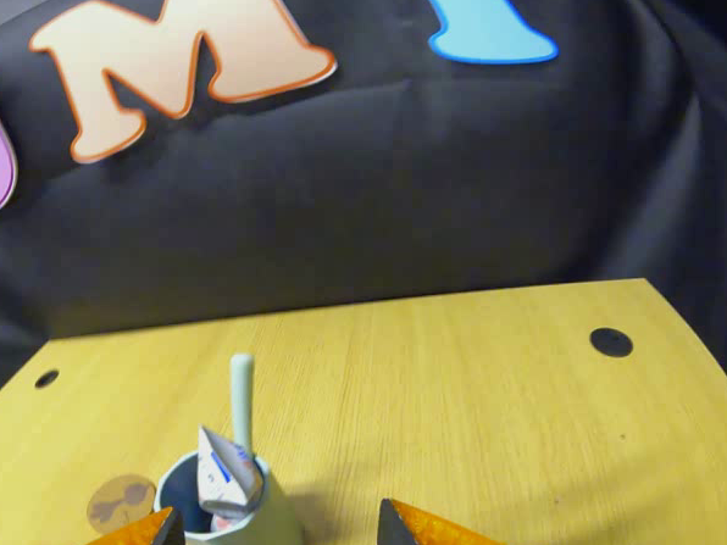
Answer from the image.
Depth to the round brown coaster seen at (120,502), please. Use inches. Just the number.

9.5

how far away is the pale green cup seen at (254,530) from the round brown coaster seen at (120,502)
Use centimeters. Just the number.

20.2

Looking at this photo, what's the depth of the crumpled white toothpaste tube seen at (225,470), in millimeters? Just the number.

150

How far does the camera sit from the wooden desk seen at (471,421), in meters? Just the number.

0.295

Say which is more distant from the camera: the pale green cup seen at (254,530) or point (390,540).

pale green cup seen at (254,530)

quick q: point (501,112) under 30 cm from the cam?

no

